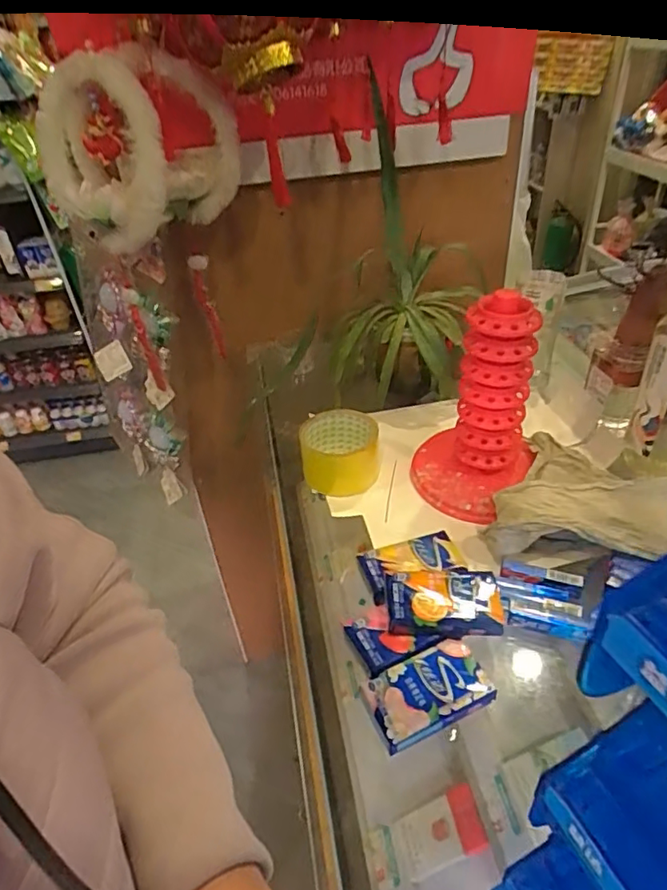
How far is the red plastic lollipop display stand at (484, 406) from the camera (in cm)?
57.6
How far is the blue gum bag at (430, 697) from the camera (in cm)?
42.9
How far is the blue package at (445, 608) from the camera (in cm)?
47.4
